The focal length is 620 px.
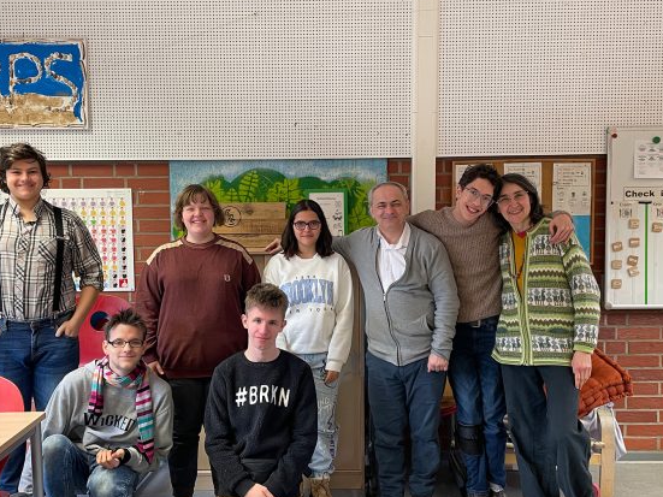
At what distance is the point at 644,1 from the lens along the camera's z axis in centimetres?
355

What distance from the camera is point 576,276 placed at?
8.67 feet

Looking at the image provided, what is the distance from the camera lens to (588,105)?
11.8 ft

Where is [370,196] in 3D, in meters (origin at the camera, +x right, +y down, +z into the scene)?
(0.18, -0.25, 2.97)

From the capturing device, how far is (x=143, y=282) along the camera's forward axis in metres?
2.85

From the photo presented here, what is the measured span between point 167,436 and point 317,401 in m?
0.65

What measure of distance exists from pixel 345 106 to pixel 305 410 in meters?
1.82

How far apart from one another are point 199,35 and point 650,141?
2.60 meters

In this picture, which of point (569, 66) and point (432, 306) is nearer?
point (432, 306)

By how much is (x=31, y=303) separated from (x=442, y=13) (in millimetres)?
2624

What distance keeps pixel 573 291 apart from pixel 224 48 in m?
2.24

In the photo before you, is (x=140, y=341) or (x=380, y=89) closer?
(x=140, y=341)

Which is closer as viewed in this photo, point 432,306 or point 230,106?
point 432,306

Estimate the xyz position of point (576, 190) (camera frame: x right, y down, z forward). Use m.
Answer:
(1.39, -0.33, 3.60)

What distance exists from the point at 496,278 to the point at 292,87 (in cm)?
157

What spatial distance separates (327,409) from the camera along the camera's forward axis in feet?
9.53

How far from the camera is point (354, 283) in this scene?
319cm

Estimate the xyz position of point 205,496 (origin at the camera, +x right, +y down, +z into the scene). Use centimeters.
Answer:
(-66, 128, 316)

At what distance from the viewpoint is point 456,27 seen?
11.6 ft

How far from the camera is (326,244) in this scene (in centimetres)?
296

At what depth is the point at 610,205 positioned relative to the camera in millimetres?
3576
